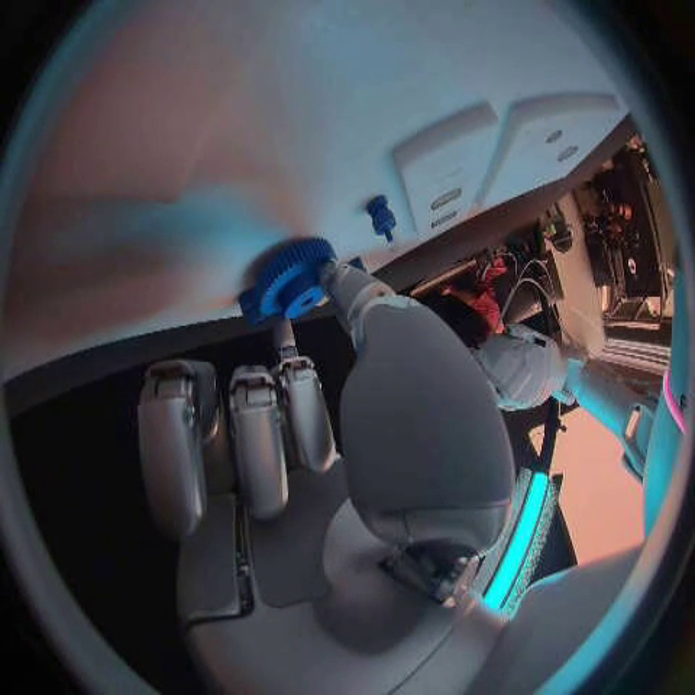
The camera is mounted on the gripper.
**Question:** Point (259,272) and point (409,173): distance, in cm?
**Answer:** 10.1 cm

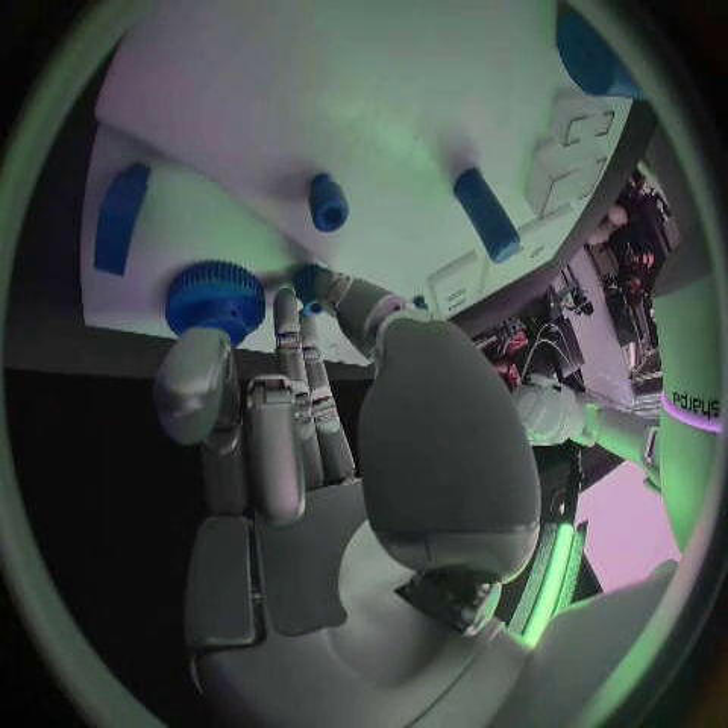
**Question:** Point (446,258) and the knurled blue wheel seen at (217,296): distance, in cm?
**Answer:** 17.0 cm

